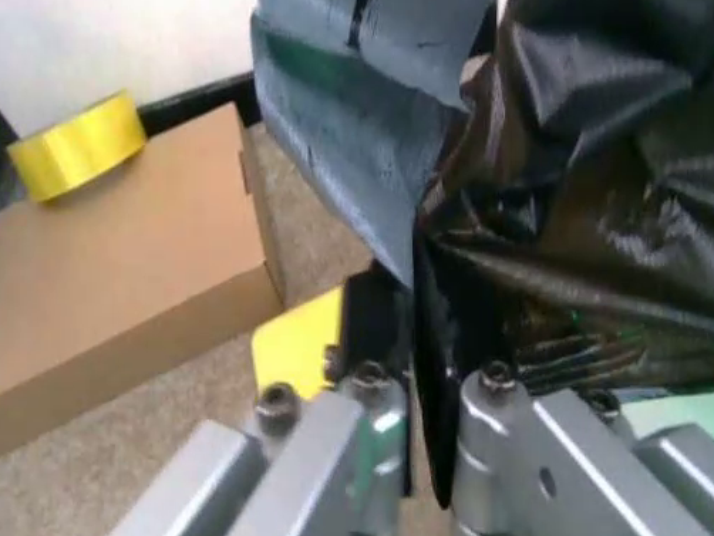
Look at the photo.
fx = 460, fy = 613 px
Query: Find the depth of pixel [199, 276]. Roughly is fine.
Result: roughly 39 centimeters
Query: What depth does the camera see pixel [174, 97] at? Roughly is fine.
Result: roughly 53 centimeters
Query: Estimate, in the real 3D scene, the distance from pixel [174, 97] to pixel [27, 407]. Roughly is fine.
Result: roughly 28 centimeters
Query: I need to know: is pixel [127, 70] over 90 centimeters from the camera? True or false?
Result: false
